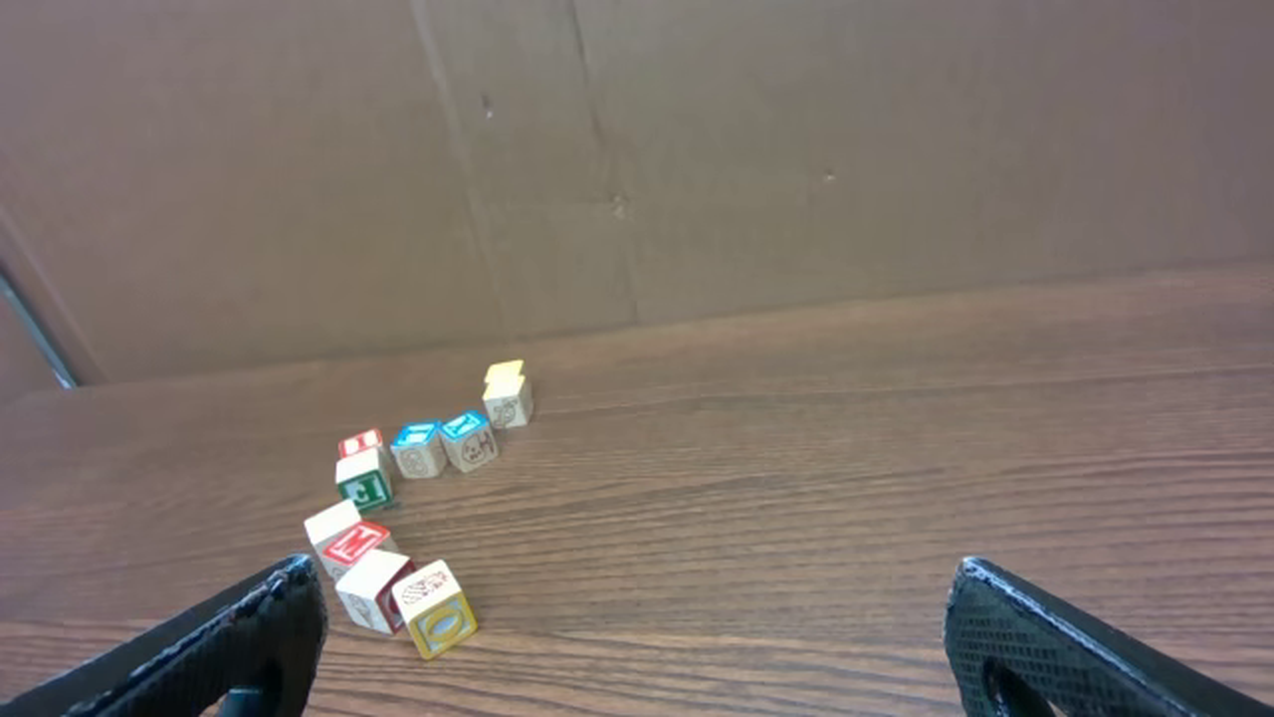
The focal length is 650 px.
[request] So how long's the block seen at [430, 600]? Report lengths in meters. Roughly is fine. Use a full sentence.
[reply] A ruler laid along the block seen at [430, 600] would read about 0.04 meters.
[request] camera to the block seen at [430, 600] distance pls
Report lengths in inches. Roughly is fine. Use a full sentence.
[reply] The block seen at [430, 600] sits 13 inches from the camera.
